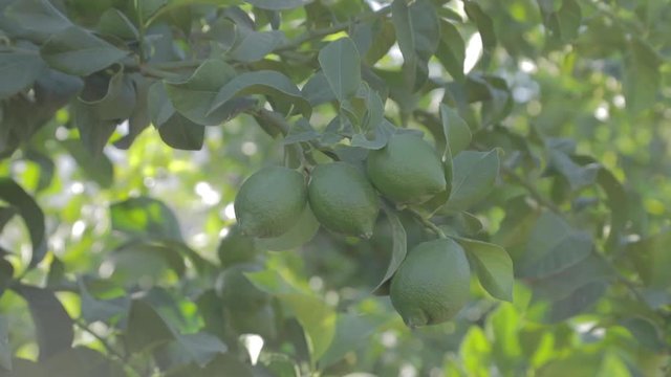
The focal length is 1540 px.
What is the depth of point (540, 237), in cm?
149.5
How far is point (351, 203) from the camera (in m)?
1.115
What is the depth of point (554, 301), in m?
1.542
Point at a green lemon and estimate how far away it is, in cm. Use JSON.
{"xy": [431, 283], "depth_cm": 111.1}
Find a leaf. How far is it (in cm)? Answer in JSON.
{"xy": [261, 88], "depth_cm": 116.1}
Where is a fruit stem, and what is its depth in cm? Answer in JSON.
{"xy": [428, 223], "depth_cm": 116.9}
